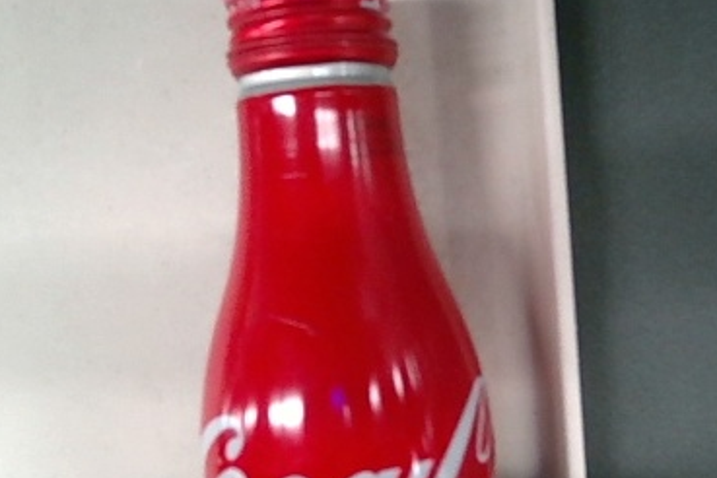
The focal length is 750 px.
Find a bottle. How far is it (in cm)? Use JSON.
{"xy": [346, 389], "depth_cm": 10.7}
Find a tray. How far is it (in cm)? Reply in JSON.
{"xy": [4, 195], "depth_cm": 17.1}
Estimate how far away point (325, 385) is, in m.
0.11
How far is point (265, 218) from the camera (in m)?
0.11
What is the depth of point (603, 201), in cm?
15.2
